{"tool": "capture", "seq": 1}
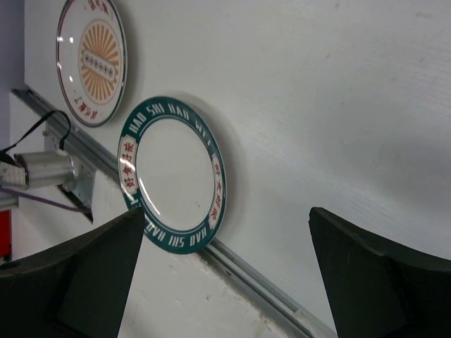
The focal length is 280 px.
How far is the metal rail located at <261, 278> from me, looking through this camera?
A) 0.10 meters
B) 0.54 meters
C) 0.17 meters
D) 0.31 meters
D) 0.31 meters
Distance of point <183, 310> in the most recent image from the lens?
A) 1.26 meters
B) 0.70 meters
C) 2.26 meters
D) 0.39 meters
D) 0.39 meters
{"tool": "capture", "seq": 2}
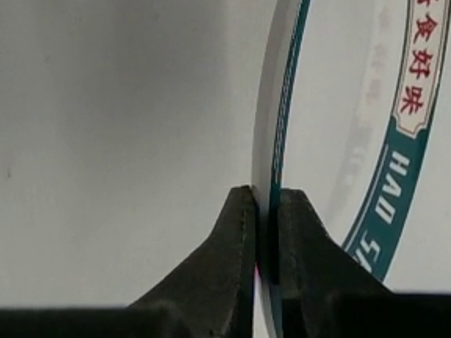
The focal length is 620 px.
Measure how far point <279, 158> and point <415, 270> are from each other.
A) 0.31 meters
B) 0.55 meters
B) 0.55 meters
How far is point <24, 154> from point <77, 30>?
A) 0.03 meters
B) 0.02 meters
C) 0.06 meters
C) 0.06 meters
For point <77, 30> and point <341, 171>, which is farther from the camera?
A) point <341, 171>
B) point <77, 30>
B) point <77, 30>
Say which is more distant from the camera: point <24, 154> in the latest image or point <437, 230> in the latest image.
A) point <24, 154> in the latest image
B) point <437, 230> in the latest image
B) point <437, 230> in the latest image
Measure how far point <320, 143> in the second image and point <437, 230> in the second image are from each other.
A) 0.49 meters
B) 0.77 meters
A) 0.49 meters
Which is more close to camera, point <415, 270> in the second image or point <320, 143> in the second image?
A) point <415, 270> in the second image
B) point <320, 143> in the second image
B) point <320, 143> in the second image
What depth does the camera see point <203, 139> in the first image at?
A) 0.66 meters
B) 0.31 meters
B) 0.31 meters
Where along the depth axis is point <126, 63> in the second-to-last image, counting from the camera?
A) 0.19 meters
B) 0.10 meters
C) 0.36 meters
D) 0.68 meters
C) 0.36 meters
